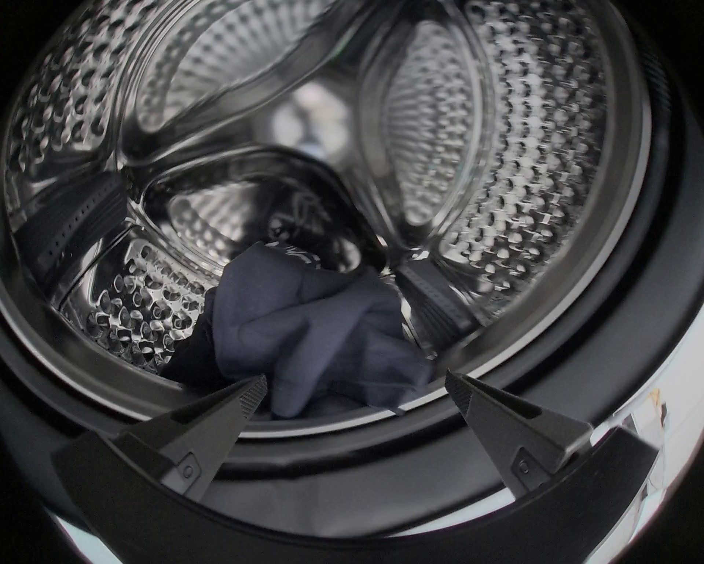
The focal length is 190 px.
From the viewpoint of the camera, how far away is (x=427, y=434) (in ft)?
0.29

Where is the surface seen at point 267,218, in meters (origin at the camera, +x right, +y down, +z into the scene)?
(-0.115, -0.087, 0.243)

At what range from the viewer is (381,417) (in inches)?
3.89

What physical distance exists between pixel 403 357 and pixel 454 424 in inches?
2.11

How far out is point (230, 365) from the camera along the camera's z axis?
11.0 cm

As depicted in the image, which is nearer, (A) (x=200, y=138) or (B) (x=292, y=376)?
(B) (x=292, y=376)

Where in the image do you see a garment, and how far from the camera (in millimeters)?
(315, 330), 112 millimeters

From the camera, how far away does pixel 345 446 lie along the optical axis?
86 millimetres

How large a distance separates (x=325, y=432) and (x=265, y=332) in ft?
0.23

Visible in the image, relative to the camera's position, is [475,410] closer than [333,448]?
Yes

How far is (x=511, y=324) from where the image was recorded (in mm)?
107

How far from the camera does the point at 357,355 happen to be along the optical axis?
0.378 ft

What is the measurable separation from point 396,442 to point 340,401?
0.04 metres

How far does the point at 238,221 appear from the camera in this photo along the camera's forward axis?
22.9cm

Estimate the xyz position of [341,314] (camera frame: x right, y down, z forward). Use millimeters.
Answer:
(-7, 21, 123)

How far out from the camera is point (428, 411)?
0.10 meters

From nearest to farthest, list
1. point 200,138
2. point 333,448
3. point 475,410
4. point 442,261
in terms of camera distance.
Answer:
point 475,410, point 333,448, point 200,138, point 442,261

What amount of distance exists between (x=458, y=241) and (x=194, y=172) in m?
0.37
